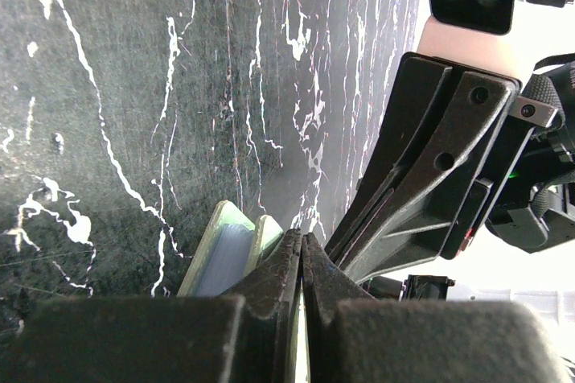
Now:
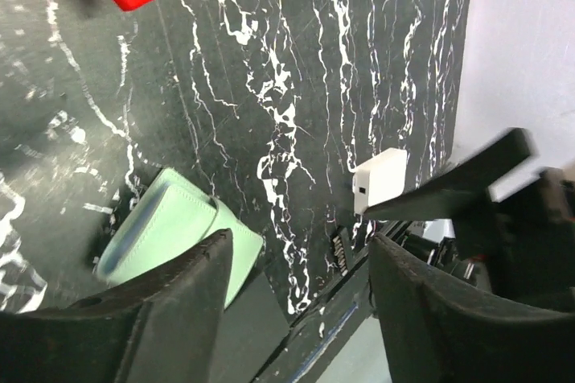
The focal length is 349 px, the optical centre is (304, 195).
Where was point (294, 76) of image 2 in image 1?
[327, 107]
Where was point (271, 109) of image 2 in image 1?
[307, 151]
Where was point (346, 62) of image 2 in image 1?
[357, 93]
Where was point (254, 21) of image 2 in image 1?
[308, 29]
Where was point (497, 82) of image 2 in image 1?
hidden
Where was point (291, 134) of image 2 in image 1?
[317, 182]
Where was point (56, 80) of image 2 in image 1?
[48, 102]
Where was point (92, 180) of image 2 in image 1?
hidden
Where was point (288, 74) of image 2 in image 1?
[323, 105]
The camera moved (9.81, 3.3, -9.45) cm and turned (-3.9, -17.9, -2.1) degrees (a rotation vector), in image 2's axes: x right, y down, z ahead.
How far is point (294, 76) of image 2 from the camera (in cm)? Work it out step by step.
Same point in image 1: (327, 107)
Lens distortion: small
Without the rotation = (327, 107) rotated by (3.9, 17.9, 2.1) degrees = (449, 76)
Disparity in x = 449 - 294 = 155 px
Pixels from centre = 449 - 304 = 145 px
Depth = (focal length * move right - pixels from centre * move ahead) / disparity = (349 * 9.81 - 145 * (-9.45)) / 155 = (3423.69 - (-1370.25)) / 155 = 4793.94 / 155 = 30.9 cm
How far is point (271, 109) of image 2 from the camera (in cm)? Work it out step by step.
Same point in image 1: (307, 151)
Lens distortion: small
Without the rotation = (307, 151) rotated by (3.9, 17.9, 2.1) degrees = (423, 126)
Disparity in x = 423 - 271 = 152 px
Pixels from centre = 423 - 304 = 119 px
Depth = (focal length * move right - pixels from centre * move ahead) / disparity = (349 * 9.81 - 119 * (-9.45)) / 152 = (3423.69 - (-1124.55)) / 152 = 4548.24 / 152 = 29.9 cm
